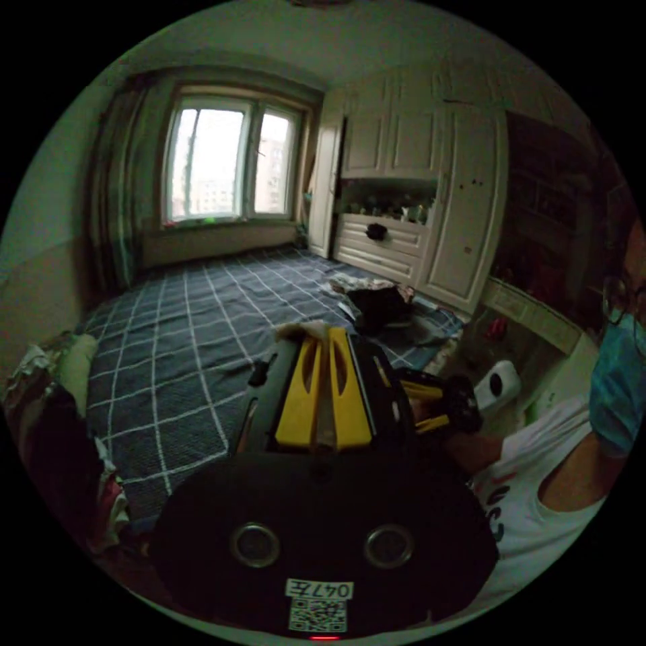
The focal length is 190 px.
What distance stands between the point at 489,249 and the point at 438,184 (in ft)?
2.417

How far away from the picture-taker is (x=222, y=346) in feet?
2.886

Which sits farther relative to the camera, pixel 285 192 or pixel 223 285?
pixel 285 192

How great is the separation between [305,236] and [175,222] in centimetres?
181.4

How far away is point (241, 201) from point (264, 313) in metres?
2.033

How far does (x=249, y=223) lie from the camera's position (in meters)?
2.174

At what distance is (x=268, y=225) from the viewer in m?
2.365

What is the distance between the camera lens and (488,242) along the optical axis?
1117 mm

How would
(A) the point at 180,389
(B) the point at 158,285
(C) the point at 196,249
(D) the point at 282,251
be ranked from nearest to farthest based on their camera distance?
(A) the point at 180,389 < (B) the point at 158,285 < (C) the point at 196,249 < (D) the point at 282,251

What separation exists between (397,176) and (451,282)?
1.210m

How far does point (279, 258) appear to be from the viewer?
7.856 feet

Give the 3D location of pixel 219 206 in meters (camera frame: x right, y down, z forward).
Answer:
(-1.498, -1.719, 2.080)

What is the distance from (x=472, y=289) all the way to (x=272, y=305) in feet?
5.457

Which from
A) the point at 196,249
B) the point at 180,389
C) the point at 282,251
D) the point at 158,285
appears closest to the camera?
the point at 180,389

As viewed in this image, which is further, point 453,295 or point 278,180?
point 278,180

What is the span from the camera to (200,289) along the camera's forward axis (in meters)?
1.386

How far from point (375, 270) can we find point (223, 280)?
156.4 centimetres

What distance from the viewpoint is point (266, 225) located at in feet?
7.671

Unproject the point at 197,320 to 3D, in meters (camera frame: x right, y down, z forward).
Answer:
(-0.811, -0.053, 1.031)

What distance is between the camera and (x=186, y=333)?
2.980ft

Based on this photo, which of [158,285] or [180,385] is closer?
[180,385]

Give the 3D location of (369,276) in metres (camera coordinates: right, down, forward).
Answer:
(0.452, -0.553, 1.939)

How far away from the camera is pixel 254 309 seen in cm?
125.6
